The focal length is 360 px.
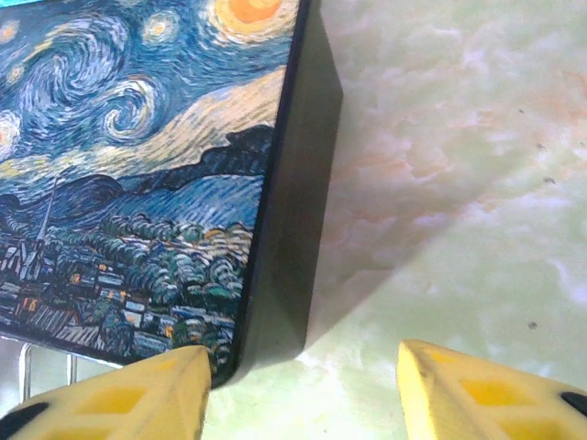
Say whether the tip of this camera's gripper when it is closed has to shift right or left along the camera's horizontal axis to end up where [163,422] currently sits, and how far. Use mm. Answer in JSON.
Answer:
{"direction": "left", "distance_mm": 27}

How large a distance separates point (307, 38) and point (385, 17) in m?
0.119

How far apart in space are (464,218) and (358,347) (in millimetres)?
87

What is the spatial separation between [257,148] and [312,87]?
1.93 inches

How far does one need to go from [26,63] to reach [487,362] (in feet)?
0.822

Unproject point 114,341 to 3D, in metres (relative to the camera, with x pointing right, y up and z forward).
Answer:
(-0.066, -0.044, 0.129)

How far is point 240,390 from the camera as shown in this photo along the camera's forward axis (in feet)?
0.643

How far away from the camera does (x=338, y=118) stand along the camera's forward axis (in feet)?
0.728

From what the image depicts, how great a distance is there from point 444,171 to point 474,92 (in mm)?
51

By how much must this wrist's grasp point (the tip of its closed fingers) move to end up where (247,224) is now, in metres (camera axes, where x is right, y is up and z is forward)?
(-0.019, 0.035, 0.032)

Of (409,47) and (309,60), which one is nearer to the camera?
(309,60)

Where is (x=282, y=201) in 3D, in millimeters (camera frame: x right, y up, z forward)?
(-5, 7, 135)

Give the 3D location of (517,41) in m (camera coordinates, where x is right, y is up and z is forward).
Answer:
(0.126, 0.102, 0.201)

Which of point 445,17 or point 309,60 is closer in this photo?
point 309,60

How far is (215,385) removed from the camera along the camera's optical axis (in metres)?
0.114

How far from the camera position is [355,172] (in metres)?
0.210

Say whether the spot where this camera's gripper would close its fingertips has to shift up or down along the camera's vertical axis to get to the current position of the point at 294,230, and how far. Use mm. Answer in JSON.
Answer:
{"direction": "up", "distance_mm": 32}

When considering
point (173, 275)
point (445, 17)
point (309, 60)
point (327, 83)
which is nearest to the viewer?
point (173, 275)

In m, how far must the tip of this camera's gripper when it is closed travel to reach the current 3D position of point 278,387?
0.111

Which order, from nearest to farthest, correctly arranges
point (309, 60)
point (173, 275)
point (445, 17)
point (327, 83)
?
point (173, 275), point (309, 60), point (327, 83), point (445, 17)

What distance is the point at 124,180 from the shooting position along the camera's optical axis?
14.8 cm

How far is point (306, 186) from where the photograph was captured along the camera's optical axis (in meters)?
0.167

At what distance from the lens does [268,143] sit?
131 mm

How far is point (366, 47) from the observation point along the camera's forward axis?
0.232 m

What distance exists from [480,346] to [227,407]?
0.443 feet

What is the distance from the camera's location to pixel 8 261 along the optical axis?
15.7 centimetres

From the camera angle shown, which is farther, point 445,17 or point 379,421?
point 445,17
